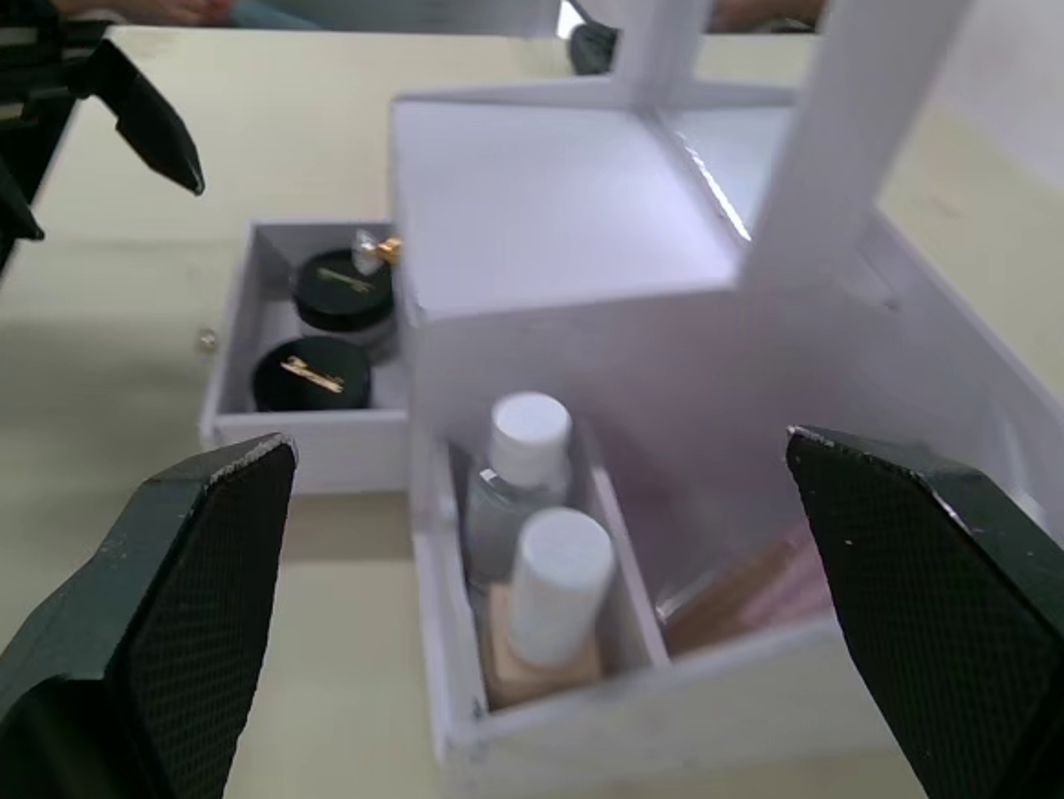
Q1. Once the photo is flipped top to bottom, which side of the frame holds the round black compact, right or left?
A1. left

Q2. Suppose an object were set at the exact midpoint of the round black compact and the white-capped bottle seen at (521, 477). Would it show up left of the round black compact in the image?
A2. no

